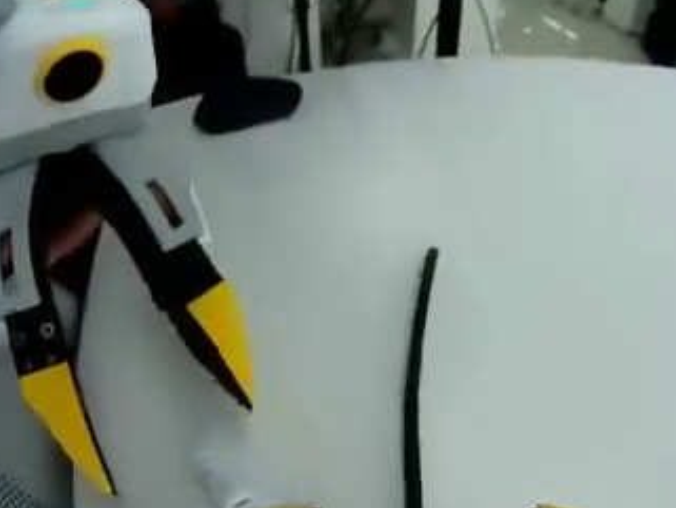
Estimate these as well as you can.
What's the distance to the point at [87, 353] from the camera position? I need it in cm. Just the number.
23.2
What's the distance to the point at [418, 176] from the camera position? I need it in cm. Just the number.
31.8
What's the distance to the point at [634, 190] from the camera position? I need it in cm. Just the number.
29.9
